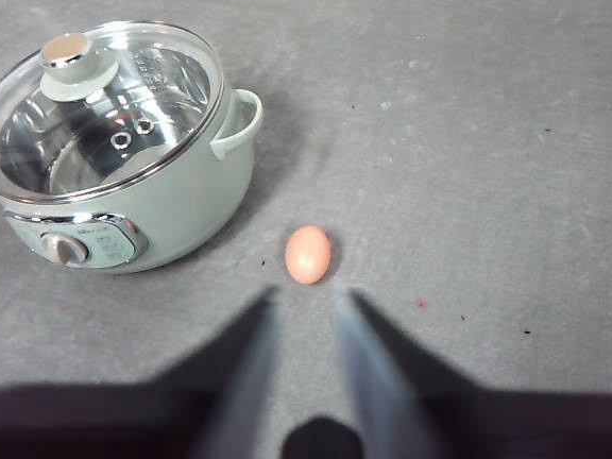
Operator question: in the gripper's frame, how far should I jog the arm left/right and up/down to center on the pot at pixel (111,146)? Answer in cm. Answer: left 21.8; down 5.7
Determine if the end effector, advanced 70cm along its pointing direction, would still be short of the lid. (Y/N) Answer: N.
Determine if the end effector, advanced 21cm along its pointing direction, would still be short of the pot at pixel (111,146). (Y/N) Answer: Y.
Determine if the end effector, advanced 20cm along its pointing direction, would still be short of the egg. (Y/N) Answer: Y.
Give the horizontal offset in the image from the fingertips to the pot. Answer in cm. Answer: left 21.8
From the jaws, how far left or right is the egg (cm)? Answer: left 0.6
